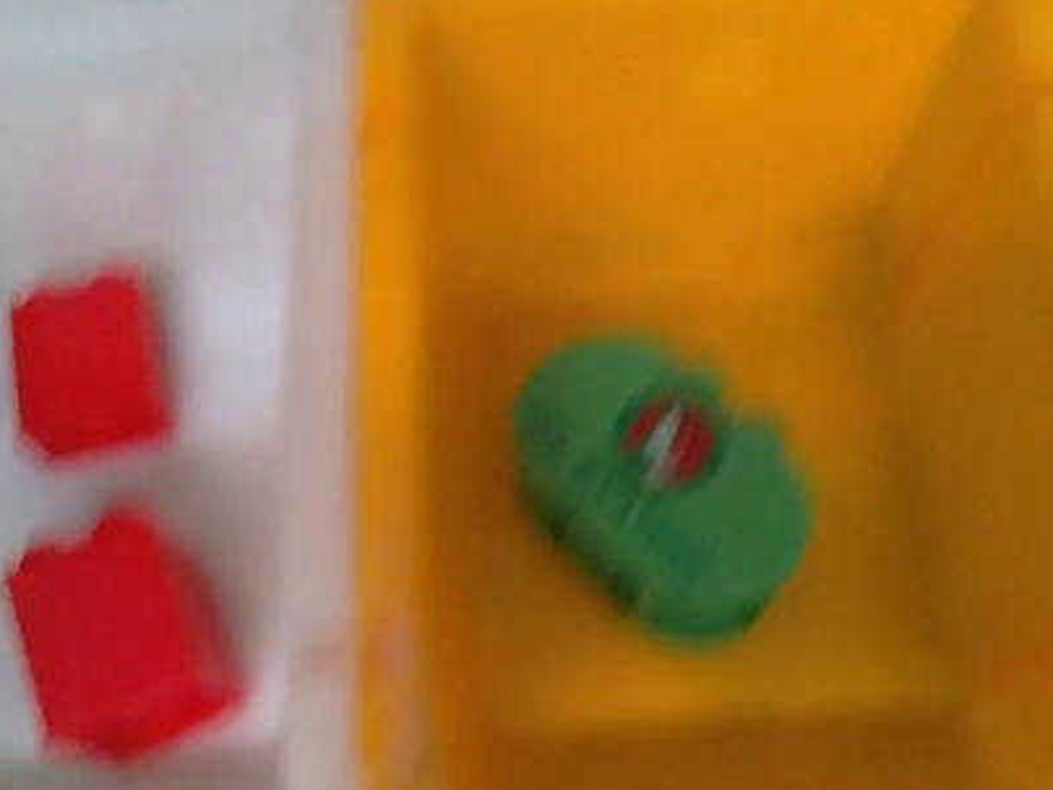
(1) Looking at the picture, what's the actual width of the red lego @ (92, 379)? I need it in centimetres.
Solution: 3.3 cm
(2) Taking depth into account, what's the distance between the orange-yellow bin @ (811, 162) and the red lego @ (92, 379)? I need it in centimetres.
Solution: 16.4 cm
